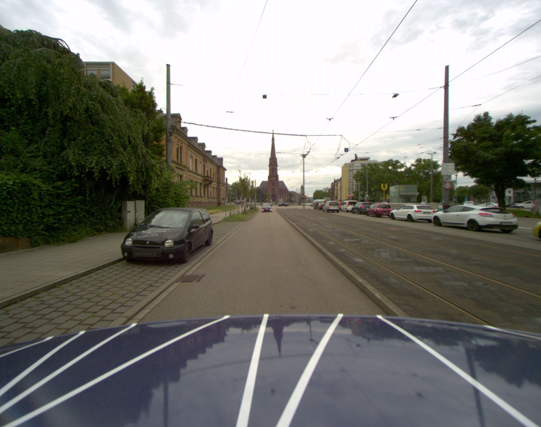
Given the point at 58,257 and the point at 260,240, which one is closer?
the point at 58,257

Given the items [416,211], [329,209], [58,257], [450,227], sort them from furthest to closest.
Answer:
[329,209] > [416,211] > [450,227] > [58,257]

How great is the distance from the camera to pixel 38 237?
6470 mm

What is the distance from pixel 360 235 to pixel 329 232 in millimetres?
1616

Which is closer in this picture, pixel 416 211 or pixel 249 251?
pixel 249 251

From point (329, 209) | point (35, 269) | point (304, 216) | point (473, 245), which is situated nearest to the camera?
point (35, 269)

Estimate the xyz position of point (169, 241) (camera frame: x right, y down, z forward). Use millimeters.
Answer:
(-2509, 673, 5420)

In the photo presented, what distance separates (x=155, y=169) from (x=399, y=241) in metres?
10.8

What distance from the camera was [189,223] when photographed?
7.69 meters

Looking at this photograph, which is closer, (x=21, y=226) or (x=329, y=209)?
(x=21, y=226)

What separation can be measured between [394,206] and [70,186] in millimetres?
31833

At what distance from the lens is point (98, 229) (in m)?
8.81

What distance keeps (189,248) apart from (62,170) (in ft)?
17.7

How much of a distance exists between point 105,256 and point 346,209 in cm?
3298

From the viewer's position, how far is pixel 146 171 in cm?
987

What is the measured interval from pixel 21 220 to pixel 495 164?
3427 centimetres

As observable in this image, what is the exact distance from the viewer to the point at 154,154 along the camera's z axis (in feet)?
57.3

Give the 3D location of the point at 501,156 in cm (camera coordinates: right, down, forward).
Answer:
(2339, -579, 2248)

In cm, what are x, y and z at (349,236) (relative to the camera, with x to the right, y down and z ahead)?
(347, 102, 986)

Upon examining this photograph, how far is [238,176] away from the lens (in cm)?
2723

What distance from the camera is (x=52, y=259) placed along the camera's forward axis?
5.75 meters

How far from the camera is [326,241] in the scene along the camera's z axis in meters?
8.86

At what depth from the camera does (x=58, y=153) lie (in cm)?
735
